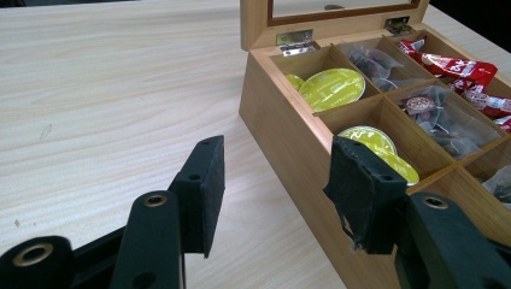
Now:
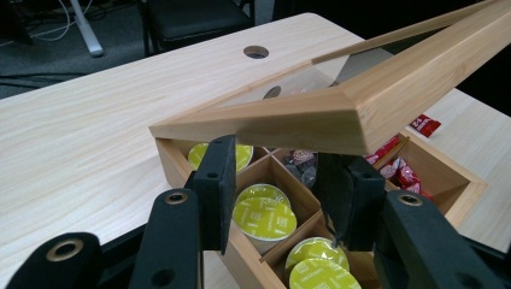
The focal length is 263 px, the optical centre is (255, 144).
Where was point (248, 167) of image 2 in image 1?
[359, 102]
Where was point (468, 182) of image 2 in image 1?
out of view
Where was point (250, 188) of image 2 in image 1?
[353, 129]
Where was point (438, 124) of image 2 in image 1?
out of view
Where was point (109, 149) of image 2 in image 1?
[178, 71]
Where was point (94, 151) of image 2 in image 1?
[163, 69]
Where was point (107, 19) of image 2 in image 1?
out of view
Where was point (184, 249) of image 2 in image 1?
on the gripper
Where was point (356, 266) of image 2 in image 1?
hidden
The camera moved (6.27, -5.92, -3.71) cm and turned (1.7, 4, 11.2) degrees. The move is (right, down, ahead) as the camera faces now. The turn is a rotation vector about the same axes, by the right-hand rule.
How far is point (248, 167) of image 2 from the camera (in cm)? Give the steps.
In image 1: (359, 102)
Lens distortion: small
Without the rotation = (359, 102) rotated by (-1.7, -4, -11.2) degrees = (329, 94)
Disparity in x = 329 - 248 = 81 px
Pixels from centre = 329 - 255 = 74 px
Depth = (focal length × move right - pixels from centre × move ahead) / disparity = (263 × 6.27 - 74 × (-3.71)) / 81 = (1649.01 - (-274.54)) / 81 = 1923.55 / 81 = 23.7 cm
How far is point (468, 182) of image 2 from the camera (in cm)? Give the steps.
In image 1: out of view, so can't triangulate
Estimated depth ≈ 25.1 cm
